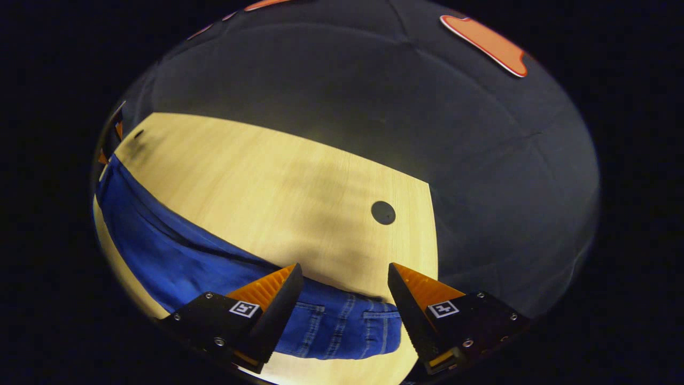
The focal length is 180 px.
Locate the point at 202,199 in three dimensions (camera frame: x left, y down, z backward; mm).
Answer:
(249, 6, -228)

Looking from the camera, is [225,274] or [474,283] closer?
[225,274]

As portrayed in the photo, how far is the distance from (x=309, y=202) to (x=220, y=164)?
0.210 m

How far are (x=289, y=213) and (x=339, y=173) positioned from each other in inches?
5.84

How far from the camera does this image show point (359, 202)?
335 millimetres

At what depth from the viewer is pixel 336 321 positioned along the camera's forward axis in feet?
0.605

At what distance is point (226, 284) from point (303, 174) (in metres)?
0.266

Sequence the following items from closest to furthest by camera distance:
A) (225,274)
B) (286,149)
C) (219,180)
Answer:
1. (225,274)
2. (219,180)
3. (286,149)

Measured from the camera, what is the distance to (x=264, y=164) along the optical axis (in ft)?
1.031

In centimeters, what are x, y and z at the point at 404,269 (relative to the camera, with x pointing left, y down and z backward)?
(-5.1, 6.8, -12.2)

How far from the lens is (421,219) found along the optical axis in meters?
0.363

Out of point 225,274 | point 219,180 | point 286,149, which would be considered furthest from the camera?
point 286,149

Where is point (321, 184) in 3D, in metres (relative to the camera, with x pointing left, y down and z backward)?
(0.042, -0.026, -0.330)

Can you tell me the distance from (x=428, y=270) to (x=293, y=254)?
0.265 meters

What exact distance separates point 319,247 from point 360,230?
8.2 centimetres

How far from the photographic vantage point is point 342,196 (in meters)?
0.330

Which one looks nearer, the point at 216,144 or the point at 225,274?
the point at 225,274

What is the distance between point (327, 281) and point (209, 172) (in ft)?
1.030

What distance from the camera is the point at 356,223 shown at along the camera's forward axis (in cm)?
30.5

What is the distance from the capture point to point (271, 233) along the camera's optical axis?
24.4cm

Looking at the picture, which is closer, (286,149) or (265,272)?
(265,272)

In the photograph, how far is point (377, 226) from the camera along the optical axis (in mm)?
315

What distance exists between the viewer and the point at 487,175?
291mm
